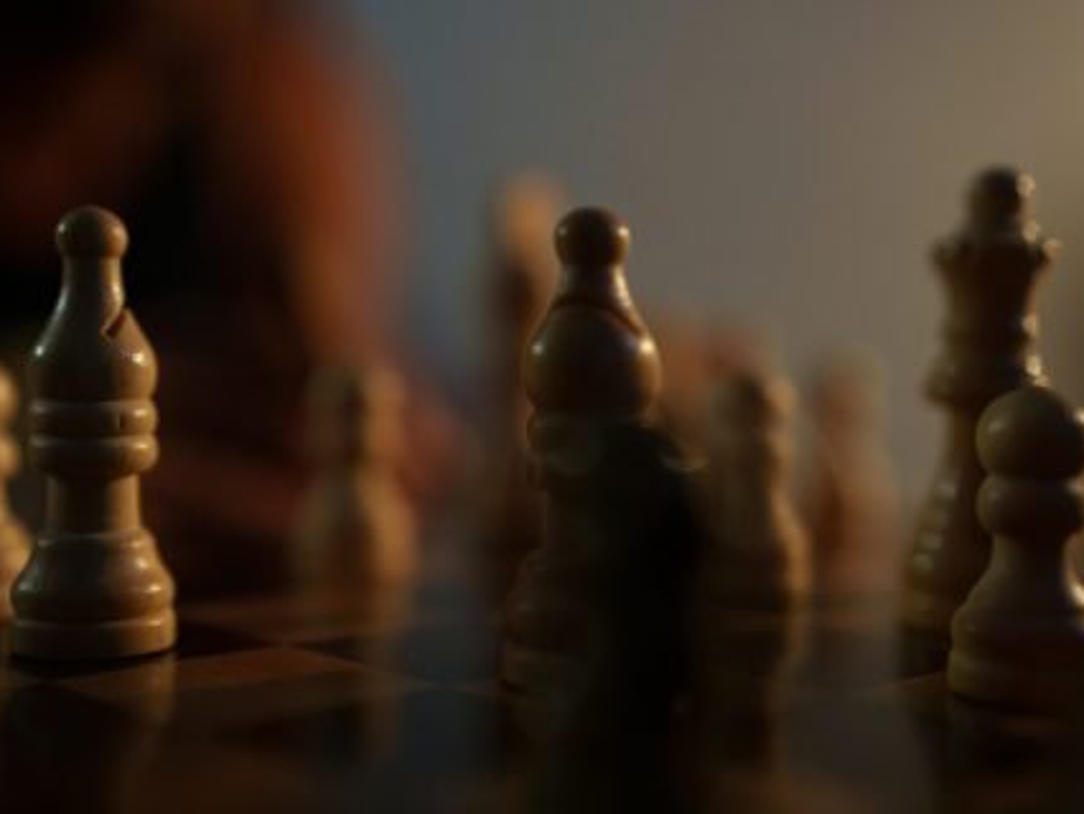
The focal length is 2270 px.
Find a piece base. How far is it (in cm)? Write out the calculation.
Position in the image: (92, 637)
Edges: (11, 642), (174, 634)
Size in the image = √((174 - 11)² + (642 - 634)²) = 163 px
True size ≈ 2.6 cm
Distance = focal length × true size / size in the image = 2270 × 2.6 / 163 = 36.2 cm
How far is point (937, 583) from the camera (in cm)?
40.0
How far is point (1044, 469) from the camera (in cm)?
34.4
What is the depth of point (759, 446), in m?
0.442
